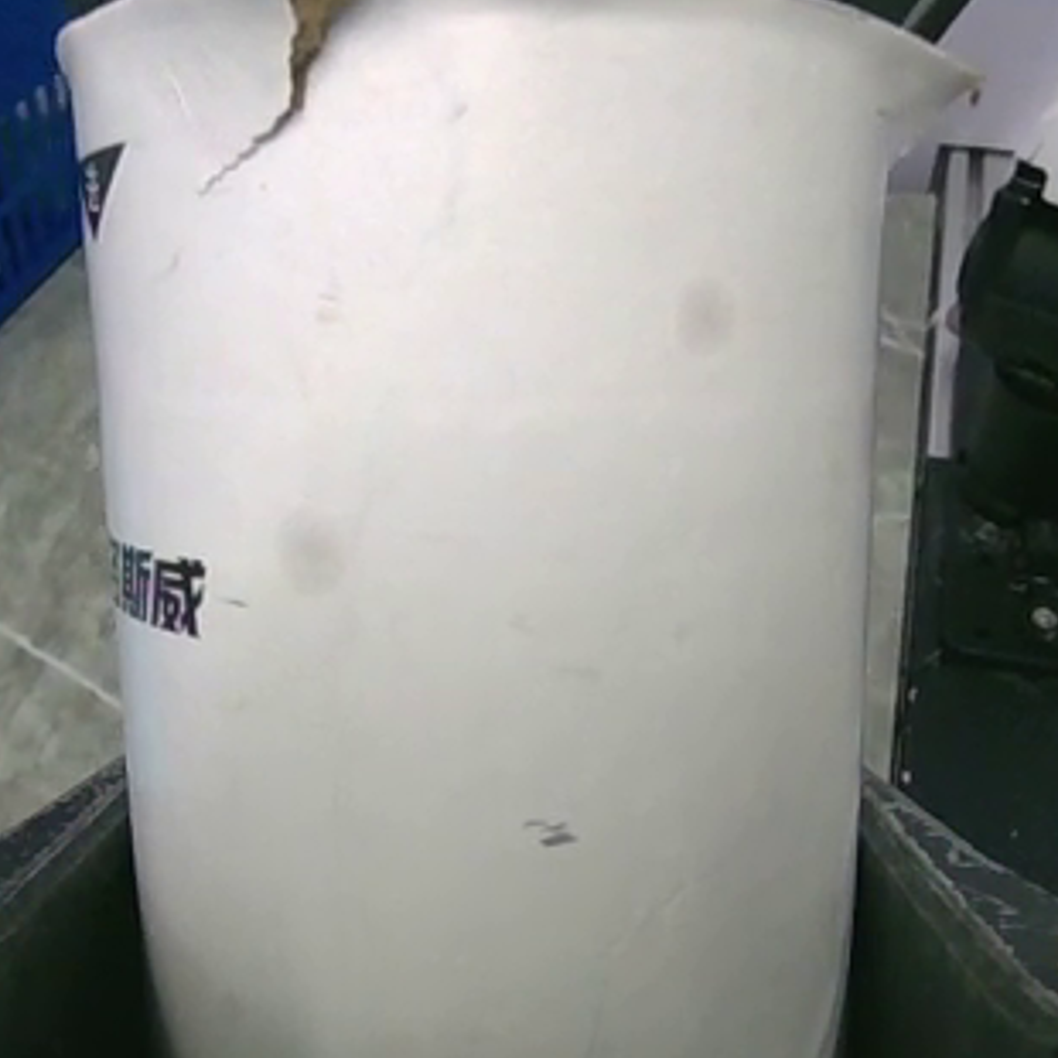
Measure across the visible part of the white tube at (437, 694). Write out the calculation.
True span ~ 5.6 cm
Edges: (124, 694), (858, 694)
Span in the image = 858 - 124 = 734 px
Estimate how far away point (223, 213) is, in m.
0.08
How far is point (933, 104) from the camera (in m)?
0.10
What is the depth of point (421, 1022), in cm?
9.1
